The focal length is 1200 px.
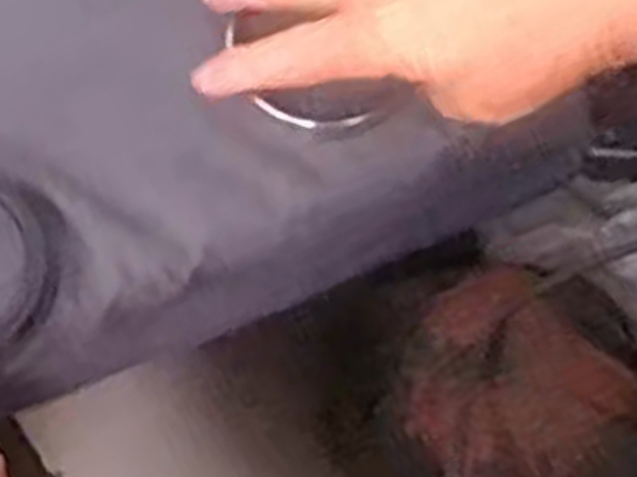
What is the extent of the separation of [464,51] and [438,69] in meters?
0.012

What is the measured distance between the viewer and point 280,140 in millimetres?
443

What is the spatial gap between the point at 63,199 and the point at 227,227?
0.059m

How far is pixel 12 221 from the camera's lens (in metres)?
0.406

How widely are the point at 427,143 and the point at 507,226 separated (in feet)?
1.056

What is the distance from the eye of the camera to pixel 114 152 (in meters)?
0.429

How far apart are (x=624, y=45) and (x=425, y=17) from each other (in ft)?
0.198

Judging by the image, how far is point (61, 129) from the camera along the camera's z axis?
0.430 m

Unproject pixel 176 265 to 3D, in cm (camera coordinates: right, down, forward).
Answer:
(-5.0, 0.9, 42.4)

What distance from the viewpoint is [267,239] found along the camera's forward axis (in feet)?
1.423

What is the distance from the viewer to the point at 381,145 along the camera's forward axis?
452 millimetres

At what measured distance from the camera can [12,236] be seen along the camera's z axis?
40.6 cm

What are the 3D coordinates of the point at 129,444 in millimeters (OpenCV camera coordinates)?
(-137, 147, 869)

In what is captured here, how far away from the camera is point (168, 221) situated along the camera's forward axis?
423 mm

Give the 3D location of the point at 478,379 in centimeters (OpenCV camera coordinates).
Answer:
(6.3, 5.6, 50.1)

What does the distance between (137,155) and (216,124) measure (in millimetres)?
32

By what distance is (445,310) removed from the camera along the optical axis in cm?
51.4
